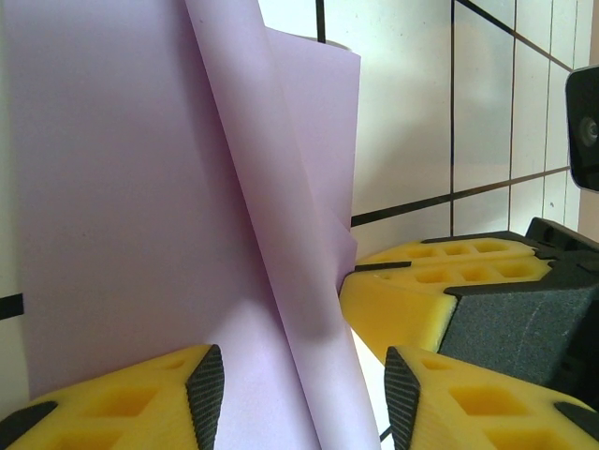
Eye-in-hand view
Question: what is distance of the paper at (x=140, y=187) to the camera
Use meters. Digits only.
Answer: 0.082

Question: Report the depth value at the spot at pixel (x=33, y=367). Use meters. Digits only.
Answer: 0.071

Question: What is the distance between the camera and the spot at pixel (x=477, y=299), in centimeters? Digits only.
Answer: 10.0

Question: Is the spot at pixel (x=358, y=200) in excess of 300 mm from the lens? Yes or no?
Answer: no

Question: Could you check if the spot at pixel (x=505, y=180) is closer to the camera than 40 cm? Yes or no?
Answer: yes

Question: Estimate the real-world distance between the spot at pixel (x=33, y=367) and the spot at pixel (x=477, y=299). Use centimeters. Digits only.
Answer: 10.4

